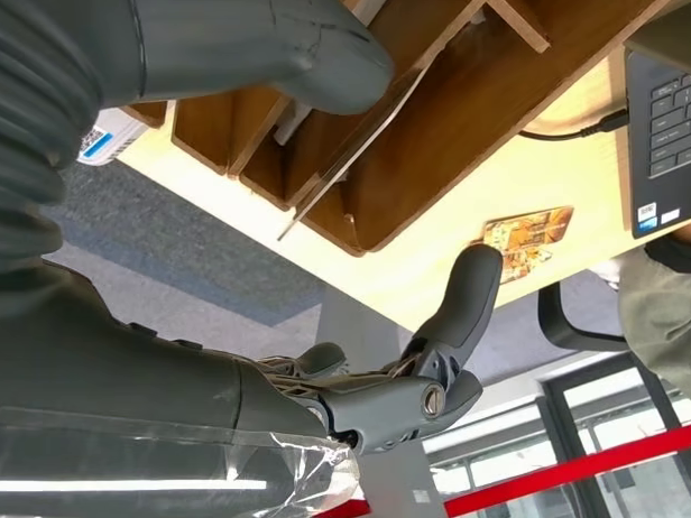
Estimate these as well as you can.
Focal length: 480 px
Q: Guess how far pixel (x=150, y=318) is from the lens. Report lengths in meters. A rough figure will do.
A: Depth: 1.85 meters.
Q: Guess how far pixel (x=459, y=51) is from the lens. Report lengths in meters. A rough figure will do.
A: Depth: 0.17 meters.
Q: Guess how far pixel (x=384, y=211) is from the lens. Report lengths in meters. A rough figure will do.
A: Depth: 0.18 meters.
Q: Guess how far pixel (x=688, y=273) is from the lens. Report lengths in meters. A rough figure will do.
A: Depth: 0.65 meters.
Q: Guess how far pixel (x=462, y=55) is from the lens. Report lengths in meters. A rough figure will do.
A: Depth: 0.16 meters.
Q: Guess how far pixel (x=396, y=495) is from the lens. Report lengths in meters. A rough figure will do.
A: Depth: 1.02 meters.
